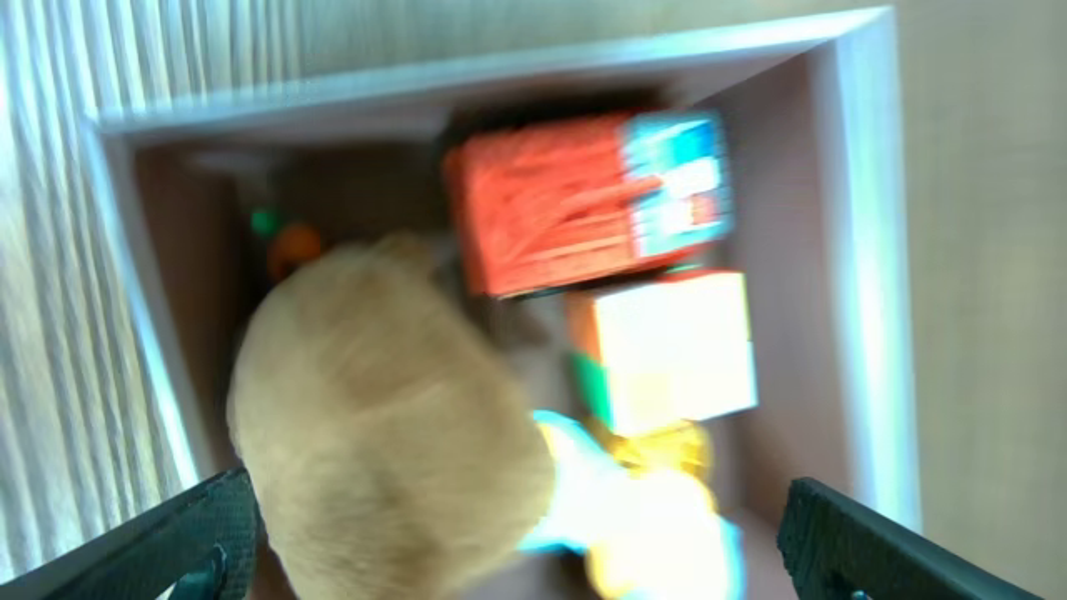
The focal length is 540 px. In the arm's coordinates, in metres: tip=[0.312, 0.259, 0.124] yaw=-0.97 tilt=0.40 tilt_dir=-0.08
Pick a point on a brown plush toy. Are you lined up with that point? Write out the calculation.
Brown plush toy: pixel (390, 444)
Spot straight below the gripper: (482, 412)
Gap right in the image: about -0.022 m
Gap up in the image: about -0.004 m
Image right, in the arm's axes = (cos(yaw), sin(yaw)) = (cos(-0.97), sin(-0.97)) = (0.565, -0.825)
Image up, in the arm's axes = (-sin(yaw), cos(yaw)) = (0.825, 0.565)
Move = gap right * image right + gap up * image up = -0.022 * (0.565, -0.825) + (-0.004) * (0.825, 0.565) = (-0.016, 0.016) m
New position = tip + move = (0.312, 0.259) + (-0.016, 0.016) = (0.296, 0.275) m
Length of the move = sqrt((-0.016)^2 + 0.016^2) = 0.023 m
Lined up (within 0.02 m)? 0.023 >= 0.02, so no
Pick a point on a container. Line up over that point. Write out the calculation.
Container: pixel (809, 217)
Spot straight below the gripper: (482, 412)
Gap right in the image: about 0.110 m
Gap up in the image: about 0.052 m
Image right, in the arm's axes = (cos(yaw), sin(yaw)) = (cos(-0.97), sin(-0.97)) = (0.565, -0.825)
Image up, in the arm's axes = (-sin(yaw), cos(yaw)) = (0.825, 0.565)
Move = gap right * image right + gap up * image up = 0.110 * (0.565, -0.825) + 0.052 * (0.825, 0.565) = (0.105, -0.061) m
New position = tip + move = (0.312, 0.259) + (0.105, -0.061) = (0.417, 0.198) m
Length of the move = sqrt(0.105^2 + (-0.061)^2) = 0.121 m
Already lined up (within 0.02 m)? 0.121 >= 0.02, so no
